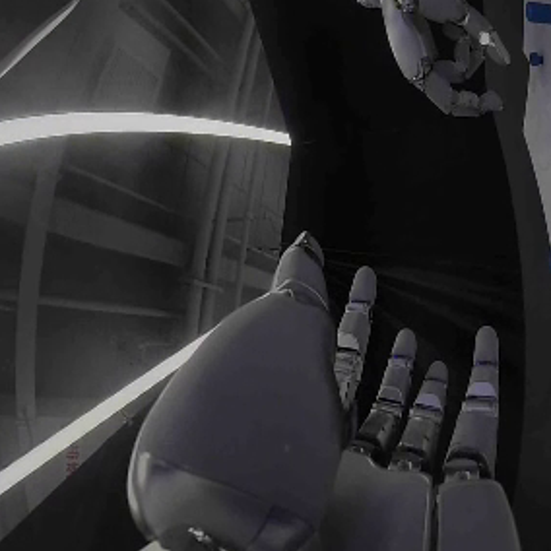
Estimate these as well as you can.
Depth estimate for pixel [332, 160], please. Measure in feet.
4.7
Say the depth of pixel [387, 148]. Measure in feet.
4.0
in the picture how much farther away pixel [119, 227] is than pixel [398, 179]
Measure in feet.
2.2
